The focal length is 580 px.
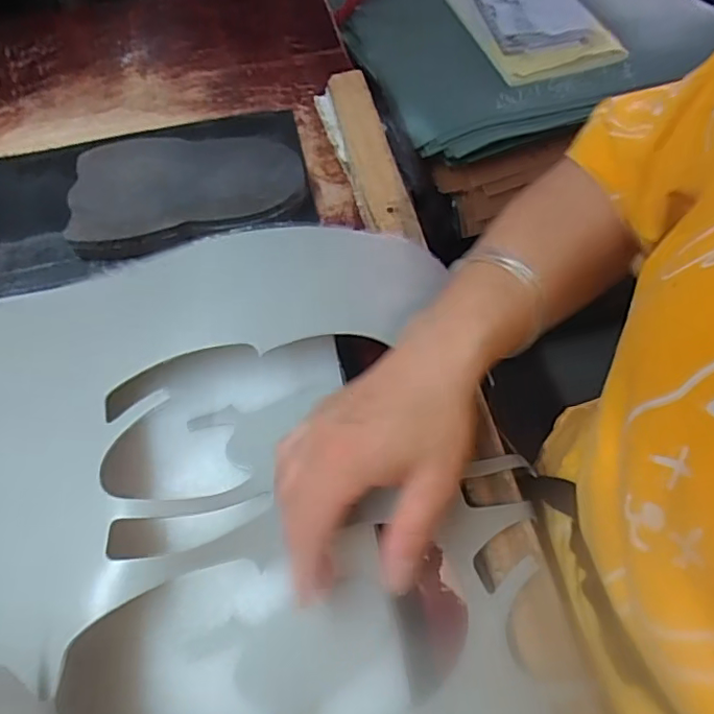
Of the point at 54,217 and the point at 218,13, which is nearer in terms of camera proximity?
the point at 54,217

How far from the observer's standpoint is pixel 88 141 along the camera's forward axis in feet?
1.811

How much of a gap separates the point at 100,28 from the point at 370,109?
0.341 metres

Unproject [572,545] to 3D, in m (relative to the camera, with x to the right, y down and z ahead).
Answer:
(0.135, 0.118, 0.366)

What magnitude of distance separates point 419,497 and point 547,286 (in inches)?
5.59

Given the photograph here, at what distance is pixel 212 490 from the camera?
332 mm

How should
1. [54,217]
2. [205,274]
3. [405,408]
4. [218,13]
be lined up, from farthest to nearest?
[218,13], [54,217], [205,274], [405,408]

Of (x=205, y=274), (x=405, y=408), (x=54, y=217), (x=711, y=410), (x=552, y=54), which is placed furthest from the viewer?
(x=552, y=54)

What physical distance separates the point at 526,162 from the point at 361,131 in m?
0.480

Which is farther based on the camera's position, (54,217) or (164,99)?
(164,99)

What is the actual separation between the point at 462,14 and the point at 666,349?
1.023 meters

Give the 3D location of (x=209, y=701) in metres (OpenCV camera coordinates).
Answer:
(-0.066, 0.155, 0.262)

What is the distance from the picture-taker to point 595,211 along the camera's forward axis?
32.6 centimetres

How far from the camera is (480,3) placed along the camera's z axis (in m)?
1.093

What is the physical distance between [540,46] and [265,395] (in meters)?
0.896

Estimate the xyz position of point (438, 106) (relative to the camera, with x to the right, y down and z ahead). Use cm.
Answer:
(14.3, -43.8, 102.3)

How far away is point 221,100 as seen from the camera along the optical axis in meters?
0.583

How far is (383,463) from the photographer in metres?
0.259

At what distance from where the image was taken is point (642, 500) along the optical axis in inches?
9.88

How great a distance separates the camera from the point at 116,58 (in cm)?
62.3

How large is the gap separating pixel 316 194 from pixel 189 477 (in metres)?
0.282

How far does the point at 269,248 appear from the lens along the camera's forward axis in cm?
38.3

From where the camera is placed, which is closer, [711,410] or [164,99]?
[711,410]
